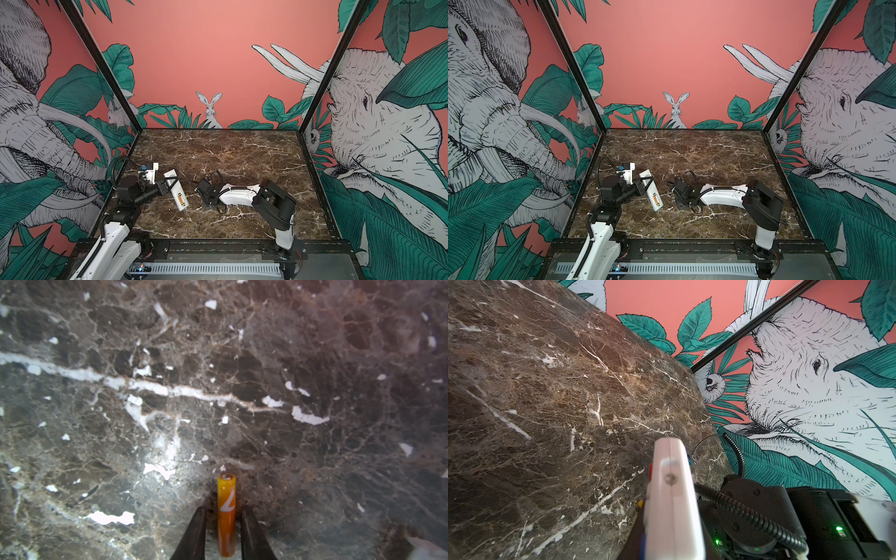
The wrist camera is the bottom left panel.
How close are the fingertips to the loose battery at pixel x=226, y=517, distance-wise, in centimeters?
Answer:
0.7
